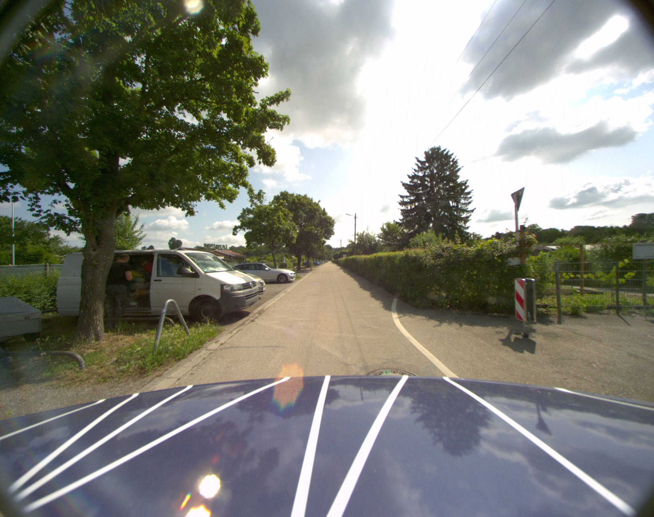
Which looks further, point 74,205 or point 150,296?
point 150,296

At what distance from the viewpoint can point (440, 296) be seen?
21.7 ft

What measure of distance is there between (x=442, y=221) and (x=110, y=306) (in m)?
32.4

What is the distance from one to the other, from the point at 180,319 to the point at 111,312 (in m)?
1.46

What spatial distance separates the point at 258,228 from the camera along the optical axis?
1596 cm

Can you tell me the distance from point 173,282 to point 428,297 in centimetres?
728

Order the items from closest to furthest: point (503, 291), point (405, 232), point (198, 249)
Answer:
point (503, 291) → point (198, 249) → point (405, 232)

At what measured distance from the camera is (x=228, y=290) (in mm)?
5609

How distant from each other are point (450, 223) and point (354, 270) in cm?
1489

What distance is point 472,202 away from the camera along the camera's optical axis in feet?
102

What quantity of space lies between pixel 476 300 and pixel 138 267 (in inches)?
388

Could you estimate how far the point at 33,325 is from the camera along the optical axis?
4.03 m

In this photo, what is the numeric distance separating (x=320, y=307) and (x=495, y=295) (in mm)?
4969

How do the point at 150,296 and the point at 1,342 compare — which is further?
the point at 150,296

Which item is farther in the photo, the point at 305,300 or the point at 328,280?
the point at 328,280

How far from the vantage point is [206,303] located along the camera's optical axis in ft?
18.8

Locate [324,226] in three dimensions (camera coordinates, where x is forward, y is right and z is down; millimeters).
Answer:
(32166, -588, -4847)

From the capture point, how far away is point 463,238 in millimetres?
30648

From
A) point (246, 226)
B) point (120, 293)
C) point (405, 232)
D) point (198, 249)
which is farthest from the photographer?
point (405, 232)

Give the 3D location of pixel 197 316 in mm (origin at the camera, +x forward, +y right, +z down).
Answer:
(5449, -3095, 1305)

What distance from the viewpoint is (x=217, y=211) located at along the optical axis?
767 centimetres

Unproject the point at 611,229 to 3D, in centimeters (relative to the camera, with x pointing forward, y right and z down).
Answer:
(3701, 4568, -500)

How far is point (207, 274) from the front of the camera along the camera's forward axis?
20.0ft
